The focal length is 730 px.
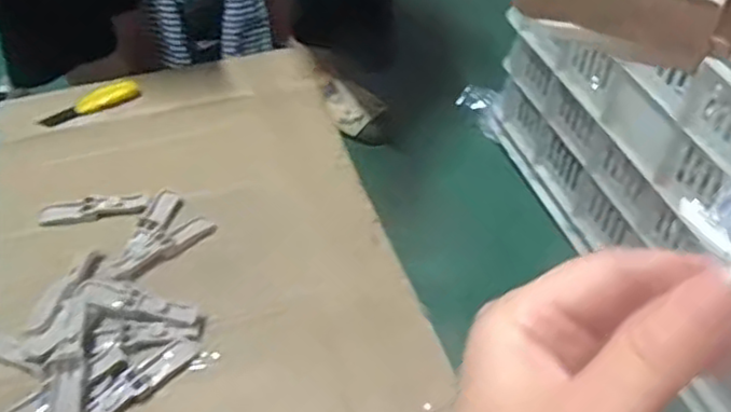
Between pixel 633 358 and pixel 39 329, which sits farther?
pixel 39 329

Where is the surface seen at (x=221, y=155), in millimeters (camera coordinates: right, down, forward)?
(-142, -49, 718)

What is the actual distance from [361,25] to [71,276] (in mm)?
652

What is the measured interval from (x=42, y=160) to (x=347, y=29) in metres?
0.541

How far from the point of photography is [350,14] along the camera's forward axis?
1.098m

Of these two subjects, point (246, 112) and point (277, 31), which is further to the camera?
point (277, 31)

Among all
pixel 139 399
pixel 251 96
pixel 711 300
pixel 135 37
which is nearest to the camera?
pixel 711 300

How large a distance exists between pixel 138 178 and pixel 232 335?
215 mm

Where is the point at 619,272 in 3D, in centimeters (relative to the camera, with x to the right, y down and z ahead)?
(7.6, 2.0, 21.9)

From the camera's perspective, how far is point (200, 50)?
1168 mm

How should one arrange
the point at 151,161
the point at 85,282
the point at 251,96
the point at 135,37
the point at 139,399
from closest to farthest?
the point at 139,399 → the point at 85,282 → the point at 151,161 → the point at 251,96 → the point at 135,37

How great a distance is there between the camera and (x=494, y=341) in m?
0.221

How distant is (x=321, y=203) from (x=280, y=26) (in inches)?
22.12

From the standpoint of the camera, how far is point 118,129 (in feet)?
2.462

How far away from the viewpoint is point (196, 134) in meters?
0.746

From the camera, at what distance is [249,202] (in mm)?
667

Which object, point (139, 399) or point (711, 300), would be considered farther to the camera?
point (139, 399)

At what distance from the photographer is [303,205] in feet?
2.178

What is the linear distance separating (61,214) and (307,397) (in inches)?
11.51

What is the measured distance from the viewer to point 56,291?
0.575 meters

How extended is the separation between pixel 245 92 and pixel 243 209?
192 mm

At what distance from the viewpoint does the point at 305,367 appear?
0.562 m

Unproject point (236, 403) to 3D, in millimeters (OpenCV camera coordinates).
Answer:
(-95, 145, 535)
